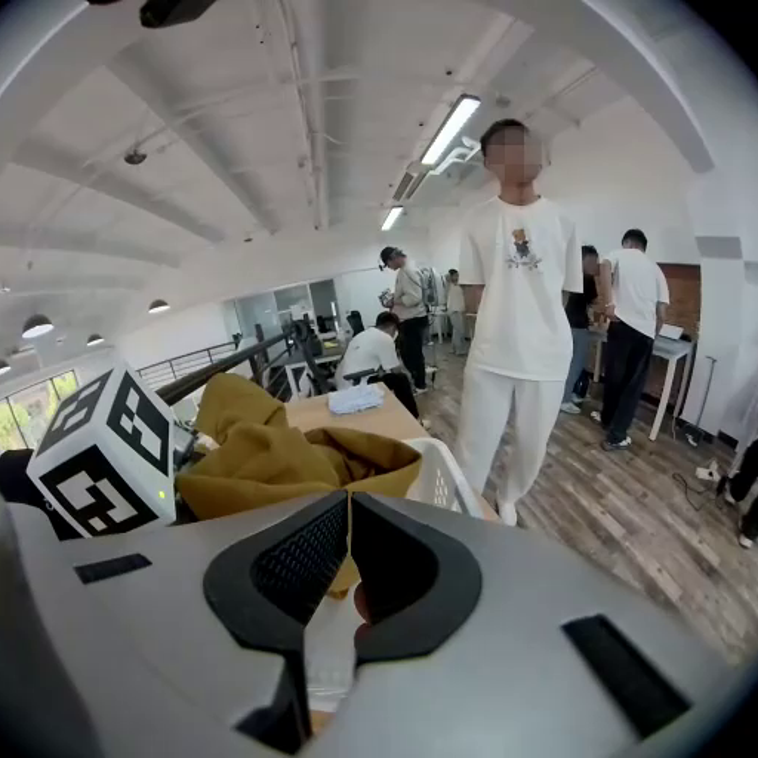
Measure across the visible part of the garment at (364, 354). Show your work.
True size ≈ 43.6 cm
Edges: (339, 365), (393, 343)
Size in the image = √((393 - 339)² + (365 - 343)²) = 58 px
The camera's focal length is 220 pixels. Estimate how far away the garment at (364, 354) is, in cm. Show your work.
Distance from the camera = focal length × true size / size in the image = 220 × 43.6 / 58 = 165.4 cm
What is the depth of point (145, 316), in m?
4.67
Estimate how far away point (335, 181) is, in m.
3.00
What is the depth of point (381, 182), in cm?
316.3
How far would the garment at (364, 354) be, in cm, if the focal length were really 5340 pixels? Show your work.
Distance from the camera = focal length × true size / size in the image = 5340 × 43.6 / 58 = 4014.2 cm
